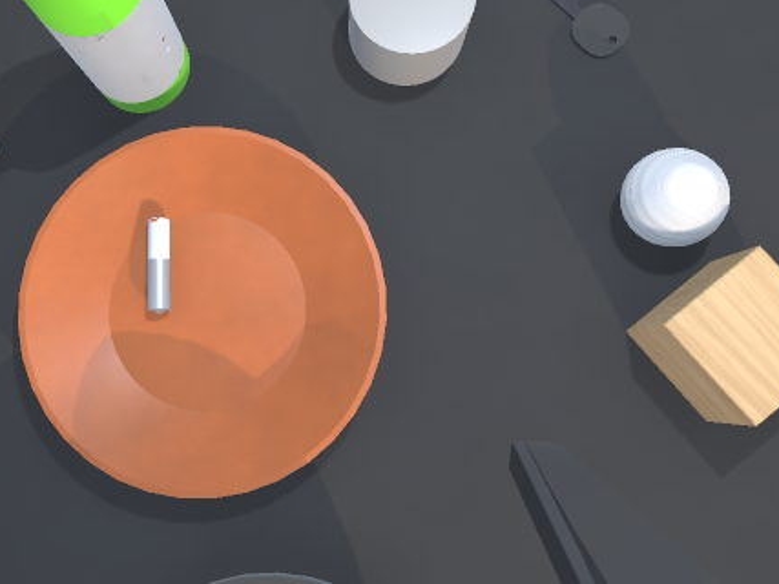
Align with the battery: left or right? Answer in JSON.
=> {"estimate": "left"}
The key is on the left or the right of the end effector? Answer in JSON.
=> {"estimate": "right"}
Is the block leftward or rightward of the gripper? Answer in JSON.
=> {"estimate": "right"}
